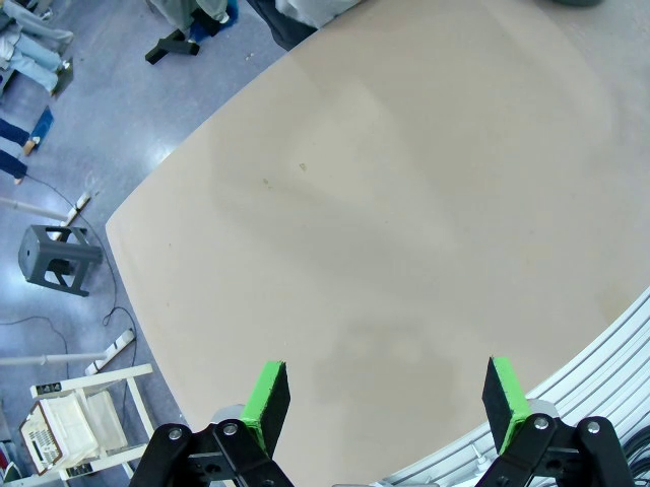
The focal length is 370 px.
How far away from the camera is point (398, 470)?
1.303 ft

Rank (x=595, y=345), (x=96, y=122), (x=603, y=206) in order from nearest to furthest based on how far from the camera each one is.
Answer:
(x=603, y=206)
(x=595, y=345)
(x=96, y=122)

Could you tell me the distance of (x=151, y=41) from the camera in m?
1.93

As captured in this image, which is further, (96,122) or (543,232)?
(96,122)

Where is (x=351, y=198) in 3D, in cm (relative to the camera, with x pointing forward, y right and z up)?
(46.1, 3.5, 6.4)

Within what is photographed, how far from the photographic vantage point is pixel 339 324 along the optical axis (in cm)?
44.6

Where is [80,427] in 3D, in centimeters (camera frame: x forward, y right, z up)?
(117.0, -102.6, -75.4)

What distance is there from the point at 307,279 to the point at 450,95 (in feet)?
1.01

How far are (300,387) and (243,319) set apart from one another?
0.12 metres

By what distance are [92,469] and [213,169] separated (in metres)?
1.47

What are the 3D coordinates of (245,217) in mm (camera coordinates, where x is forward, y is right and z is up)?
(507, -111, 44)

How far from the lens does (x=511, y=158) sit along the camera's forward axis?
1.315 feet

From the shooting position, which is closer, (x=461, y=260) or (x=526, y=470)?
(x=526, y=470)

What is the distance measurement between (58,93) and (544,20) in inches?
129.95

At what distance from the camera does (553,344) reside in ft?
1.18

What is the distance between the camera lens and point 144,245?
22.32 inches

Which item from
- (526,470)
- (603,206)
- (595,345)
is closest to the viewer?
(526,470)

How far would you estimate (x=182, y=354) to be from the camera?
0.52 metres

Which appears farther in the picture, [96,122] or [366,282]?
[96,122]

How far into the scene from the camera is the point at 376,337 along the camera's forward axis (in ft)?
1.41

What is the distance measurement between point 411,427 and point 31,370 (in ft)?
9.56

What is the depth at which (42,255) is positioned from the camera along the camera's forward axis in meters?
1.48

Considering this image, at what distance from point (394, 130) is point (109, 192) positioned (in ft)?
6.36
